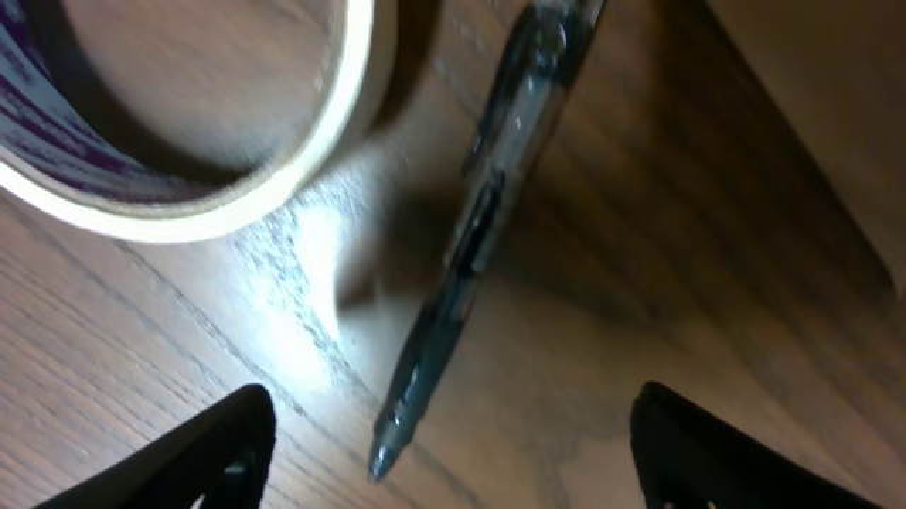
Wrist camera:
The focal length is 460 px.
Give the vertical distance between the gripper's pointing direction and the white tape roll in the hand-mounted camera view.
[A] up: 4.8 centimetres
[B] down: 4.8 centimetres
-> [A]
how far do the fingers have to go forward to get to the white tape roll
[A] 6.6 centimetres
[B] 12.9 centimetres
[C] 3.4 centimetres
[D] 1.8 centimetres
-> [D]
Relative to the hand, does the white tape roll fall on the left or right?
[A] left
[B] right
-> [A]
